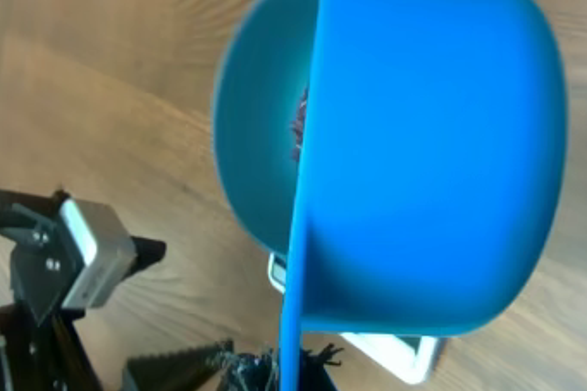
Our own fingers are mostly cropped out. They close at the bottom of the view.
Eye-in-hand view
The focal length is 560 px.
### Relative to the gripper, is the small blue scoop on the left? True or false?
False.

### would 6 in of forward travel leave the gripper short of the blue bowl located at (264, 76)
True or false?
True.

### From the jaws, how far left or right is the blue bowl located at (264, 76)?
Something like 0.8 in to the left.

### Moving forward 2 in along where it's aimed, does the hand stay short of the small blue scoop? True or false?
False.

